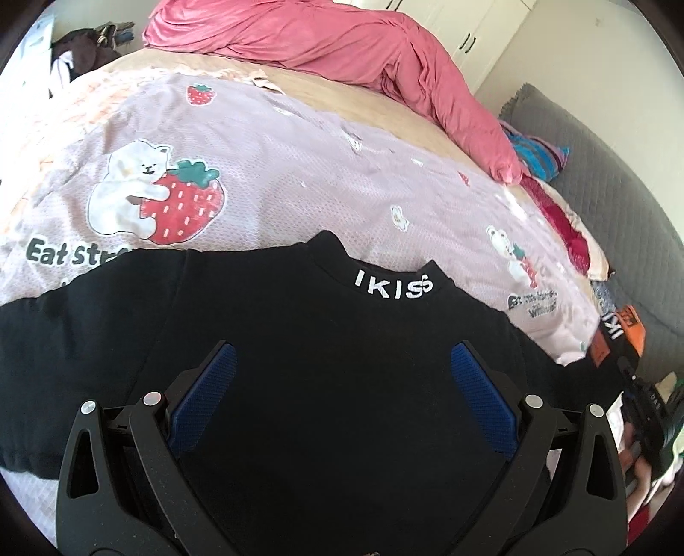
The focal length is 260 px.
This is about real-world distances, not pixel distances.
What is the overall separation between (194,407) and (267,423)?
0.269ft

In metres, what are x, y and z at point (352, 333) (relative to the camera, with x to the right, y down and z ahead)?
(0.009, 0.048, 0.206)

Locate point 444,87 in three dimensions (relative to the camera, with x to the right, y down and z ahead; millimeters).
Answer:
(423, -756, 825)

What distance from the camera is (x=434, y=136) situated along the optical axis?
0.773m

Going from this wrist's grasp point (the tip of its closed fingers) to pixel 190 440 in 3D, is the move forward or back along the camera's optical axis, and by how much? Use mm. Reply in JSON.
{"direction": "back", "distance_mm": 67}

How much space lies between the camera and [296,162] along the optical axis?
0.315 metres

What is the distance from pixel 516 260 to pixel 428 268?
298 millimetres

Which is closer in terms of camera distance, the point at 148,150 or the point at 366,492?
the point at 366,492

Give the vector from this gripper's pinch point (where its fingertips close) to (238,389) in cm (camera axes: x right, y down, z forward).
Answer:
(-6.3, 3.7, 1.1)

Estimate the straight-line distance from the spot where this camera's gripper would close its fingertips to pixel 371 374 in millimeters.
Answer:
78

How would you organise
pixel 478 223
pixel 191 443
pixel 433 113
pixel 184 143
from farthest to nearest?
pixel 433 113 > pixel 478 223 > pixel 184 143 > pixel 191 443

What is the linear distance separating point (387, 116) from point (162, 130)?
633 mm

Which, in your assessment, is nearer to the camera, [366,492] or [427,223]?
[366,492]

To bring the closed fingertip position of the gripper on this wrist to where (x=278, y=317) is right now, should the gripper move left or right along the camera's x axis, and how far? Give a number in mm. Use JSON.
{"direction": "left", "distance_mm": 45}

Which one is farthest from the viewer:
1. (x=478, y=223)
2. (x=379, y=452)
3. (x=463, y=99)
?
(x=463, y=99)

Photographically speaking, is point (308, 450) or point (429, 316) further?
point (429, 316)

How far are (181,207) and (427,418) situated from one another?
28.9cm

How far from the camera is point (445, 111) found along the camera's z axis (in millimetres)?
858

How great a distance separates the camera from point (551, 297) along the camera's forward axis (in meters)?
0.435

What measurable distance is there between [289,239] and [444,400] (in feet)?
0.673

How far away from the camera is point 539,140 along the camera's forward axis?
3.648ft

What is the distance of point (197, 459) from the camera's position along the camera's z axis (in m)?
0.104

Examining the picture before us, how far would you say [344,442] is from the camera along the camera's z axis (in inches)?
5.96

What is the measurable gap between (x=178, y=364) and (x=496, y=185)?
2.919 ft

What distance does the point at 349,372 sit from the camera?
184mm

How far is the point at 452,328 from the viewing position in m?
0.251

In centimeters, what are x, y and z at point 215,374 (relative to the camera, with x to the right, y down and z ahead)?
(-4.9, 4.0, 8.9)
